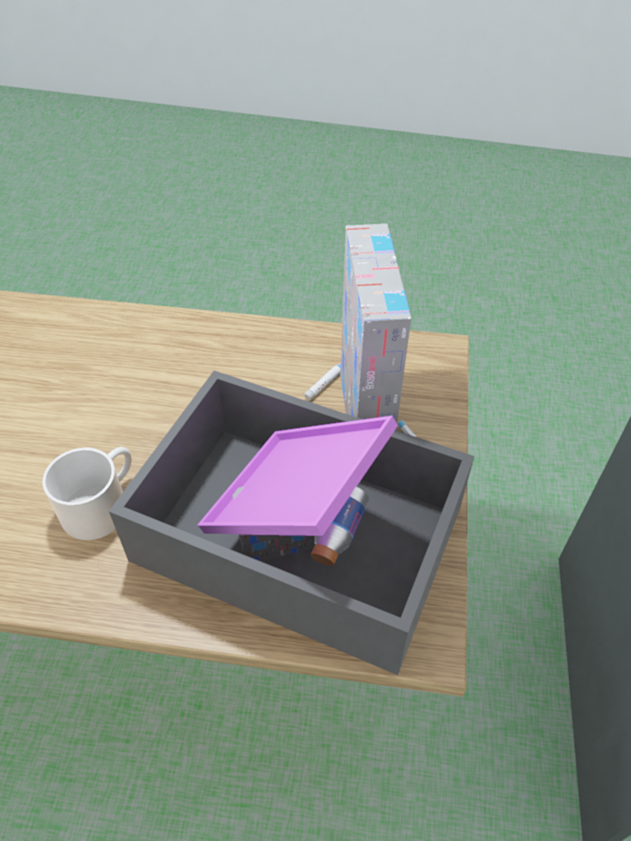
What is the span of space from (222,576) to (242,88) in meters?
2.77

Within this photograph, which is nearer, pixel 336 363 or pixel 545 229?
pixel 336 363

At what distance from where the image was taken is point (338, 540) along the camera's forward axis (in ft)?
2.84

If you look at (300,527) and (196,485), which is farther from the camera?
(196,485)

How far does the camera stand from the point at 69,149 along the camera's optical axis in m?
3.00

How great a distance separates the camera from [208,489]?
40.86 inches

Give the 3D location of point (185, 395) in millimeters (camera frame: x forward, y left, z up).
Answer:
(1160, 208, 40)

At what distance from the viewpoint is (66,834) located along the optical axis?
54.18 inches

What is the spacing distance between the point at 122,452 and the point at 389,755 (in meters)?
0.89

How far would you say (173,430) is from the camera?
95.6 centimetres

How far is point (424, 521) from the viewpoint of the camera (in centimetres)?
100.3

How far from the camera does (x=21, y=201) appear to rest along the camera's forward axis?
2.75 meters

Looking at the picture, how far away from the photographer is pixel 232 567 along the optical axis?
2.766 ft

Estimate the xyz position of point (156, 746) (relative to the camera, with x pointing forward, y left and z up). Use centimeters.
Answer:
(147.8, 32.4, -66.5)

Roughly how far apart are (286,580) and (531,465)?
50.66 inches

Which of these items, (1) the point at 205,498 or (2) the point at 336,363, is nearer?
(1) the point at 205,498

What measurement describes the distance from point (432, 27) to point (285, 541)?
98.90 inches
